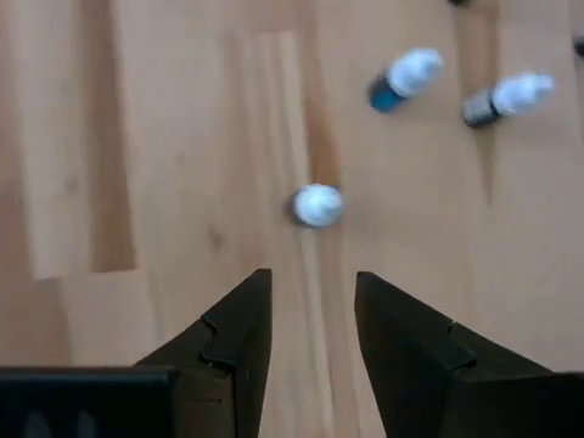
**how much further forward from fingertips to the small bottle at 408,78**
9.3cm

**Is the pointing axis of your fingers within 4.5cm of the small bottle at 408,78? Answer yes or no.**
no

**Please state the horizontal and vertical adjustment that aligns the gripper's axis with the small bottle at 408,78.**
right 4.5cm, up 5.6cm

